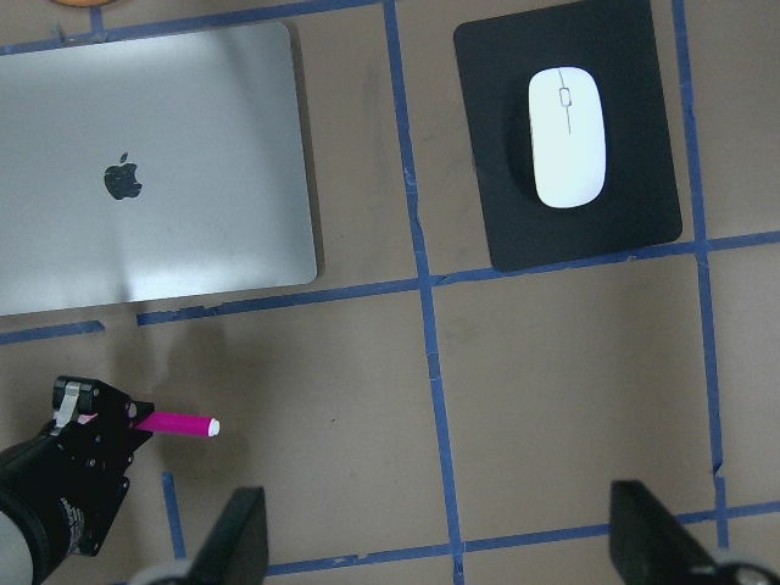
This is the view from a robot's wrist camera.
the mouse near (564, 100) along-axis offset from the jaw tips: 0.31 m
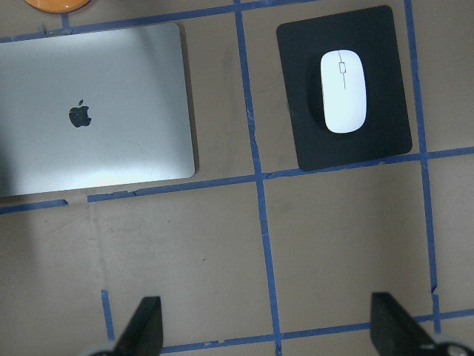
the mouse near (343, 81) along-axis offset from the jaw tips: 0.32 m
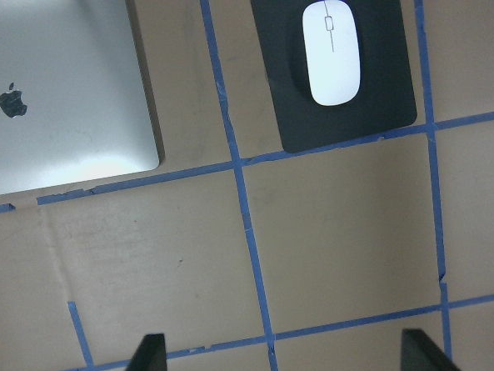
the mouse near (329, 28) along-axis offset from the jaw tips: 0.29 m
